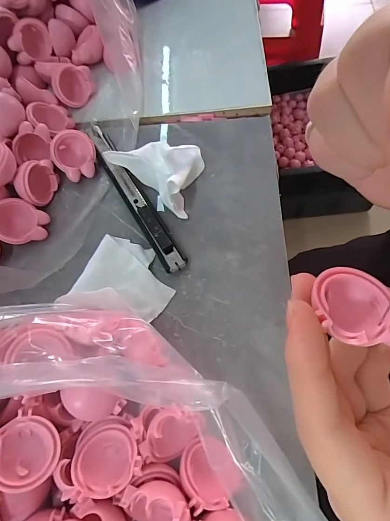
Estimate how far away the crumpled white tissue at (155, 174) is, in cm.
22.2
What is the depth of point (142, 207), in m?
0.22
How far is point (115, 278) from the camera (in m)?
0.20
